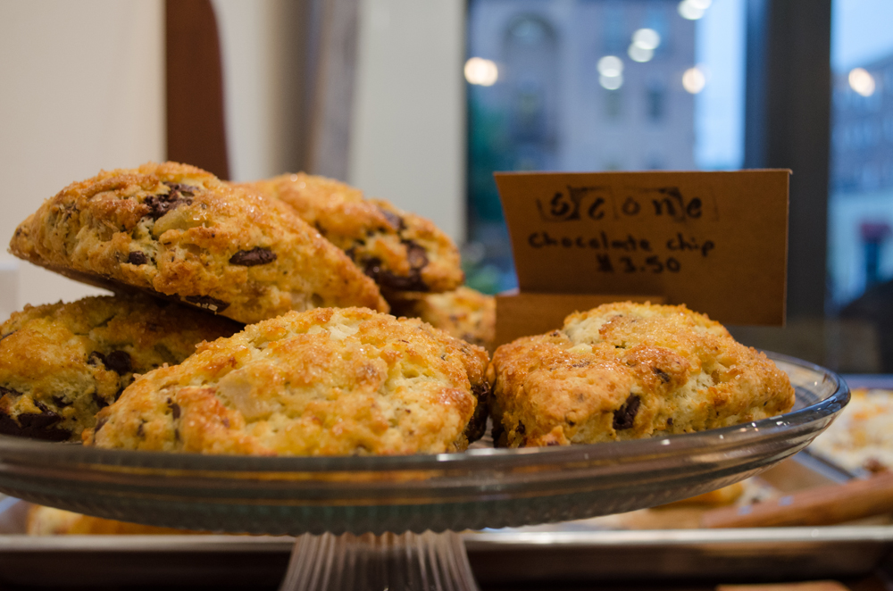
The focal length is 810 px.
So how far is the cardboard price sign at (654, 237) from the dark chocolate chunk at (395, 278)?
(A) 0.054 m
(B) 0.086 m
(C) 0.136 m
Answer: B
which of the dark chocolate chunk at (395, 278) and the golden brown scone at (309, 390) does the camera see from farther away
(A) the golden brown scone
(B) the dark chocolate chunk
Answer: B
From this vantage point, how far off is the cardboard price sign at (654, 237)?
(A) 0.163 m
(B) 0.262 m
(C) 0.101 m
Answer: B
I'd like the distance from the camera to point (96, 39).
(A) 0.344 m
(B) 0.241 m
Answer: A
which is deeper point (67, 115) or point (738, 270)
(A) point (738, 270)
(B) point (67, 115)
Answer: B
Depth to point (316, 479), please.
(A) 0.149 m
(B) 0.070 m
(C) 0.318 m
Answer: A
